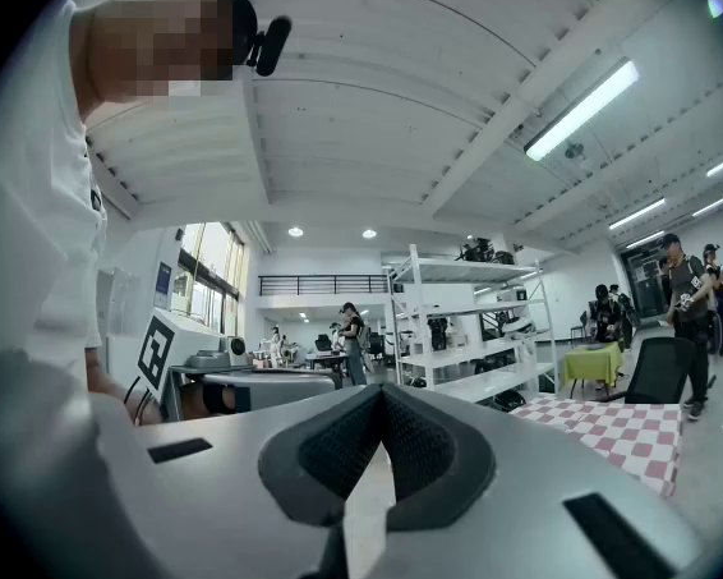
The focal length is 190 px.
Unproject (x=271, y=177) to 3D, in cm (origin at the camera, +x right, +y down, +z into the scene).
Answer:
(-97.9, -119.2, 183.0)

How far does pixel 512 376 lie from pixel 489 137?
95.40 inches

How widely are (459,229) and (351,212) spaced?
159.1cm

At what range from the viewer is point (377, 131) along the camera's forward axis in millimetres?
1395

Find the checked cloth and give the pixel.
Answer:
(616, 427)

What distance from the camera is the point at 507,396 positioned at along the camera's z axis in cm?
168.5

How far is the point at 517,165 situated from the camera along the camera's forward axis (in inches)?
61.92

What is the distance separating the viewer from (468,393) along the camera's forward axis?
149.1 centimetres

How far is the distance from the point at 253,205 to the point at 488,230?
3282mm

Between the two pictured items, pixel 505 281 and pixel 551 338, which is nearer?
pixel 551 338

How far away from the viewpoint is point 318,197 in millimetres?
2130

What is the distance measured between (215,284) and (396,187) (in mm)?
5014

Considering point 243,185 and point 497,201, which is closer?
point 243,185

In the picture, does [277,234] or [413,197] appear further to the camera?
[277,234]

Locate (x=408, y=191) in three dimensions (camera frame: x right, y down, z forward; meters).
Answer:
(0.552, -1.210, 2.170)

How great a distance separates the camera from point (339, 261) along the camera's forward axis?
7.773 m

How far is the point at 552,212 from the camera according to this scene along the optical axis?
2.068 metres

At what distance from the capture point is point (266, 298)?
6.898 metres
